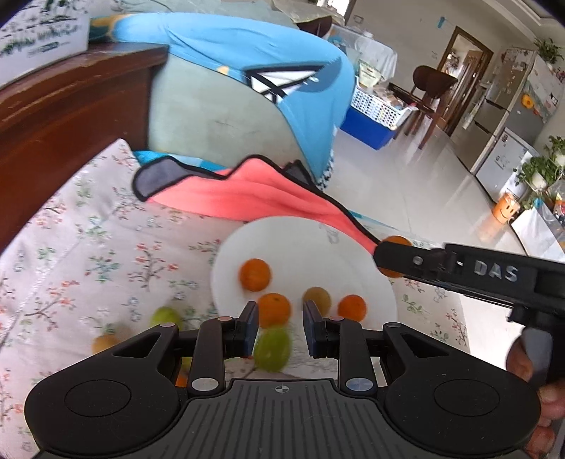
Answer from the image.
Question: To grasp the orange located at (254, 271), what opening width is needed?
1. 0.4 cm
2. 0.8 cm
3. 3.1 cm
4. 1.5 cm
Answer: 3. 3.1 cm

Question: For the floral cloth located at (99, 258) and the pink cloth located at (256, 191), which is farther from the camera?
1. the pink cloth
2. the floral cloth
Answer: 1. the pink cloth

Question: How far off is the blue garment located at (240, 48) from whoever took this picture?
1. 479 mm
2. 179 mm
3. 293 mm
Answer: 3. 293 mm

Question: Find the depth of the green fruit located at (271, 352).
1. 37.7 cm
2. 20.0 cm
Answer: 2. 20.0 cm

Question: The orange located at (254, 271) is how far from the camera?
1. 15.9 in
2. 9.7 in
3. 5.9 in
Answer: 2. 9.7 in

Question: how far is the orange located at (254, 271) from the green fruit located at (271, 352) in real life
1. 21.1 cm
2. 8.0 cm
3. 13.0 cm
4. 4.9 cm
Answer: 2. 8.0 cm

